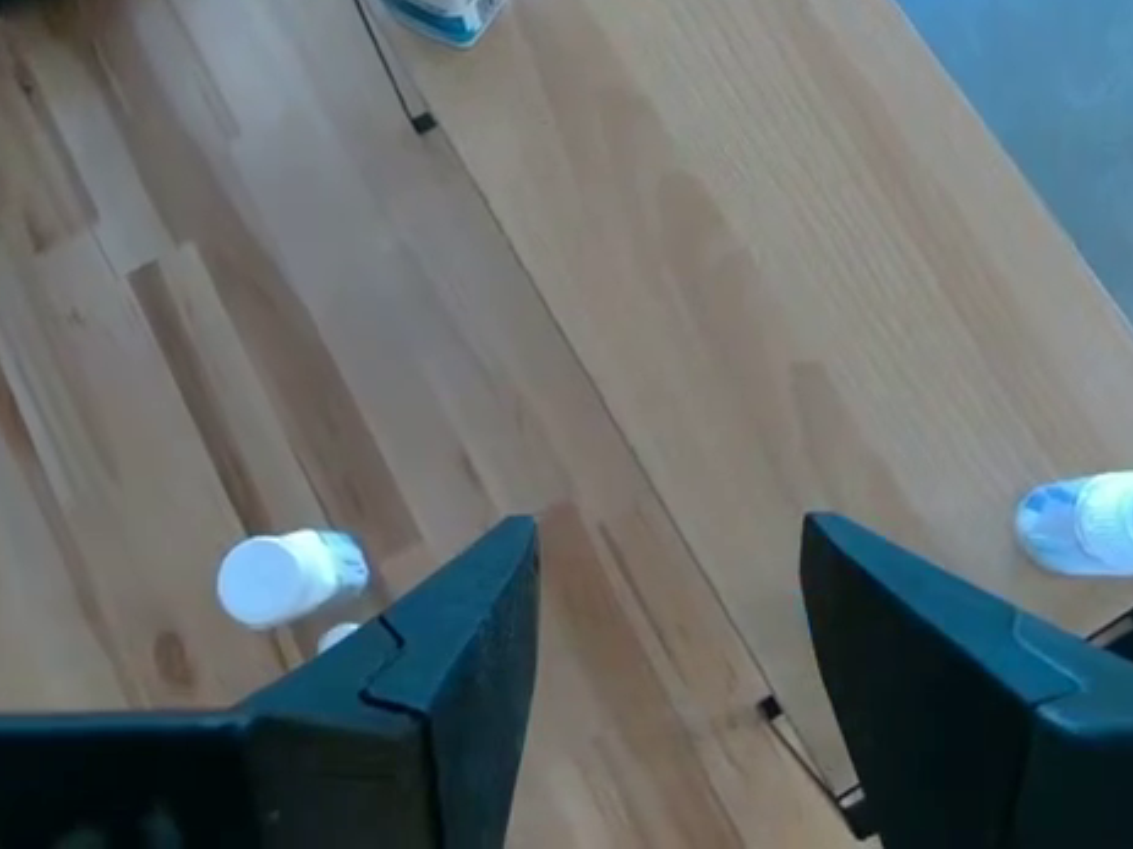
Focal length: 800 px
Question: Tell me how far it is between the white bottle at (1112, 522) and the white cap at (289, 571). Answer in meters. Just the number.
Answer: 0.326

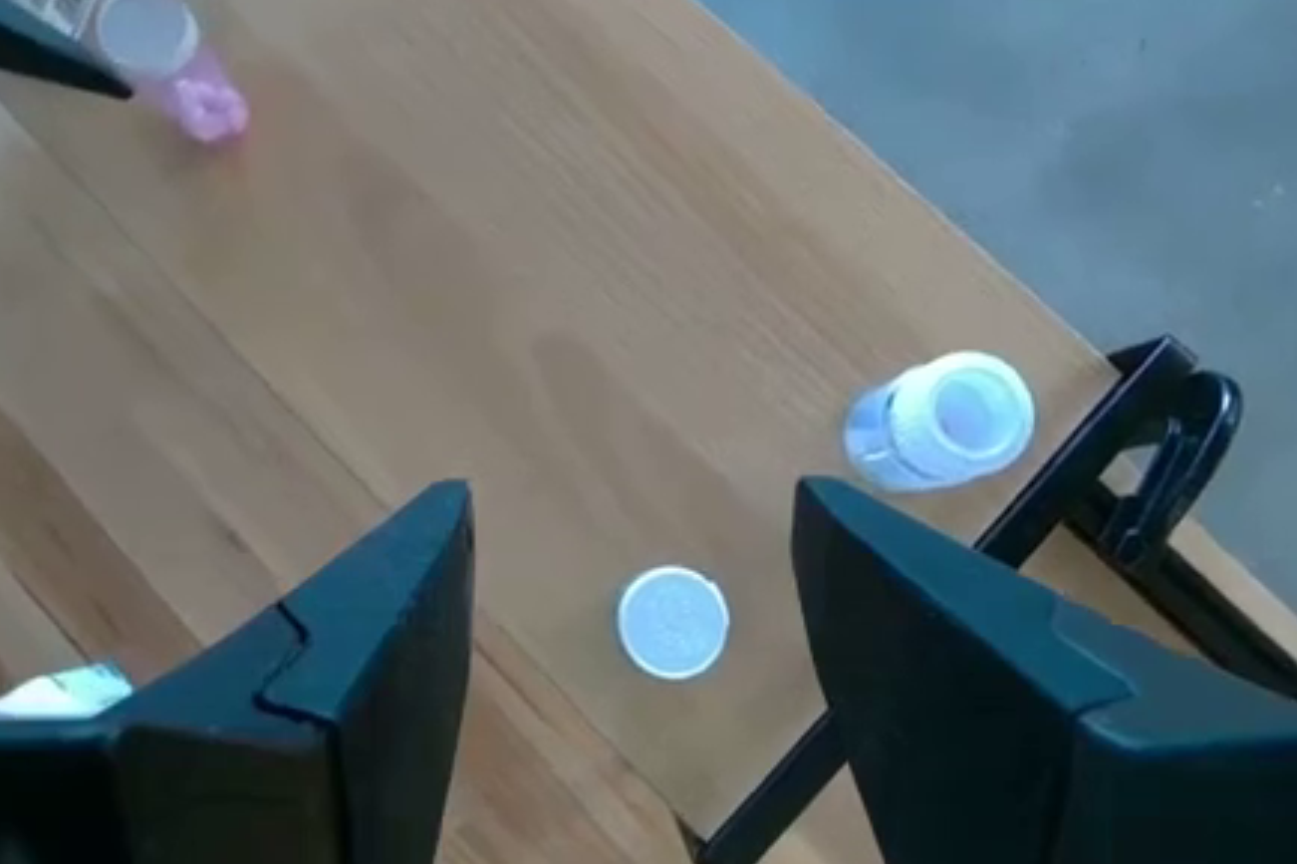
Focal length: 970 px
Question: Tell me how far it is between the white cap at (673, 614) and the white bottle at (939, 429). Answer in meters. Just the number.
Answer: 0.083

